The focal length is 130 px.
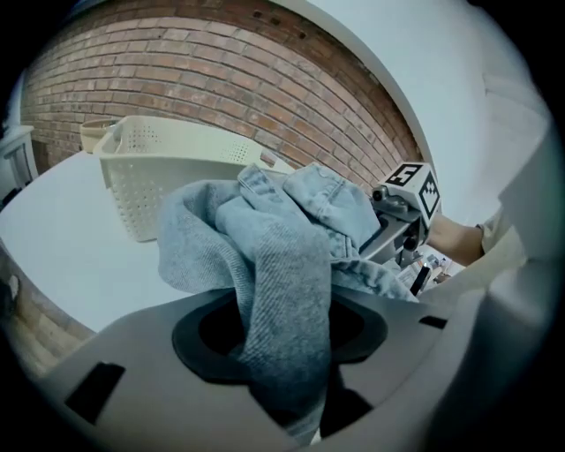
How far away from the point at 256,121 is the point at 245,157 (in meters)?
0.195

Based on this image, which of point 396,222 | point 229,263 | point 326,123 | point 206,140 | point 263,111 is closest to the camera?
point 229,263

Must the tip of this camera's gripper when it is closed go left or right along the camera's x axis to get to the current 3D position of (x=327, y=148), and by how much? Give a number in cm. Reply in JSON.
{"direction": "right", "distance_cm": 22.2}

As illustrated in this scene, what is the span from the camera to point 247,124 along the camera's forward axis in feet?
1.508

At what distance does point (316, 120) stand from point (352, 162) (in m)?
0.307

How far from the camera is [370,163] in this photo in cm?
64.8

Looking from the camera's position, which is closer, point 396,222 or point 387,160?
point 396,222

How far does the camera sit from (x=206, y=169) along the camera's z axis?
5.87 inches

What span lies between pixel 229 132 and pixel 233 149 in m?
0.056

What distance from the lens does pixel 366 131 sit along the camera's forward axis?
0.526 metres

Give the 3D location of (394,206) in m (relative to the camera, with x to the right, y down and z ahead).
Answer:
(0.169, -0.025, 0.159)

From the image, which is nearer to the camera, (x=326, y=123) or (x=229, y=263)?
(x=229, y=263)

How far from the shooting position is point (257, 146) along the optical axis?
15.19 inches

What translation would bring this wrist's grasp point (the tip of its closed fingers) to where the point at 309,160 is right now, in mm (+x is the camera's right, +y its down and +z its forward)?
(138, -359, 490)

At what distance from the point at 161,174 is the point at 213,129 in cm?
28.2

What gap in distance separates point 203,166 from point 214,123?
466 millimetres

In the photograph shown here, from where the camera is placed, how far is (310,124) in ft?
1.614

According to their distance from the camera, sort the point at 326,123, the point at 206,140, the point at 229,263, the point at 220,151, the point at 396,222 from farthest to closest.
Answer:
the point at 326,123
the point at 220,151
the point at 206,140
the point at 396,222
the point at 229,263

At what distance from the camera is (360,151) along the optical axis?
1.951ft

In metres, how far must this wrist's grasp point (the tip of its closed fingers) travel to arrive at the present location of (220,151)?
0.417

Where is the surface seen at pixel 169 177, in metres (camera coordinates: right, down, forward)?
(-0.129, -0.055, 0.126)

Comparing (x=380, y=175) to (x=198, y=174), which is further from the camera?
(x=380, y=175)

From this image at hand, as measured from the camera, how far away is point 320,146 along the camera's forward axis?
563 mm

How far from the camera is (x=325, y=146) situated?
0.562 meters

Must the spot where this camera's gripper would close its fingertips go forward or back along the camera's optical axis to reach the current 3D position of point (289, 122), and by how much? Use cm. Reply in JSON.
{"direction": "forward", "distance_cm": 36.5}

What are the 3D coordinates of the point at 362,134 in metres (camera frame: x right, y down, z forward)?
(0.419, -0.448, 0.534)

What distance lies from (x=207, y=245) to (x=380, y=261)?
17.9 centimetres
